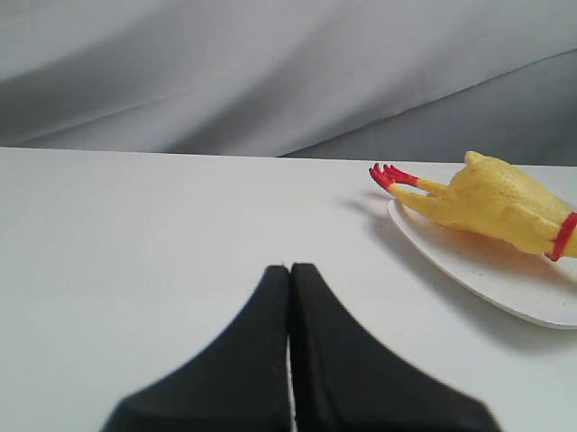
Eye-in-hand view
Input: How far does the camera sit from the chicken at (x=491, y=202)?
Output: Roughly 43.6 cm.
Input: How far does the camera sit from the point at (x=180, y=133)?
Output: Roughly 86.4 cm.
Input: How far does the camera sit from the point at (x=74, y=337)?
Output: Roughly 35.5 cm.
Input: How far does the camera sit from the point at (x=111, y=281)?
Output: Roughly 41.7 cm.
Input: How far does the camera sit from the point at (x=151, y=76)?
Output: Roughly 80.5 cm.
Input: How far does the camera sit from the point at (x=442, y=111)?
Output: Roughly 85.6 cm.
